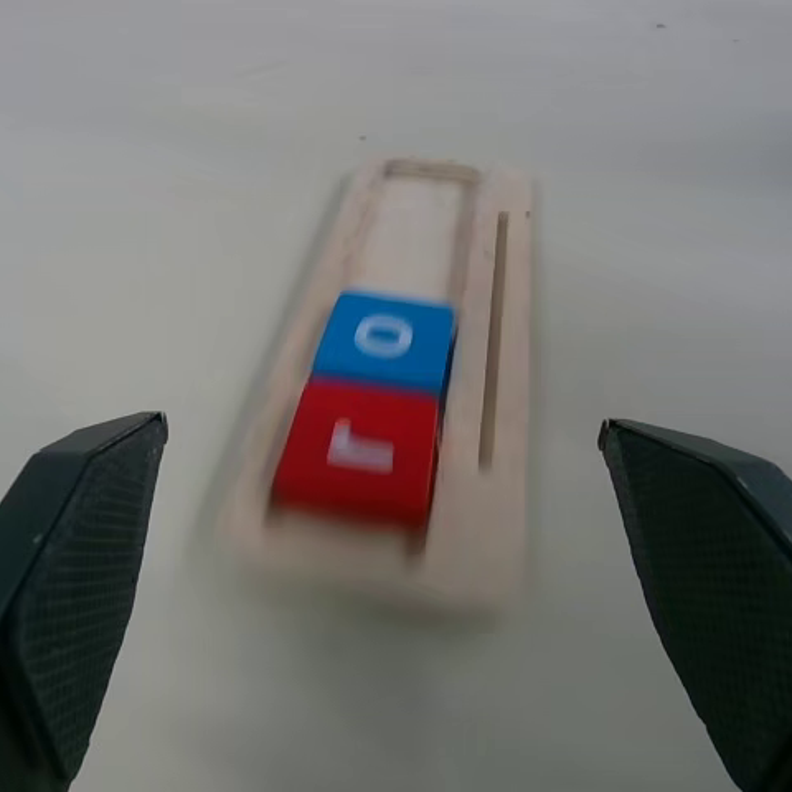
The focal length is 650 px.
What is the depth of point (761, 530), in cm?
6.5
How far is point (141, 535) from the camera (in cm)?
9.3
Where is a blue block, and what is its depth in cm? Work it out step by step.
Pixel: (378, 339)
Opposite edges: (325, 331), (451, 352)
Size in pixels = sqrt((451 - 325)^2 + (352 - 331)^2) = 128 px
Physical size: about 3.2 cm
Distance from the camera = focal length * physical size / size in pixels = 650 * 3.2 / 128 = 16.2 cm
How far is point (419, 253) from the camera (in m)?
0.203
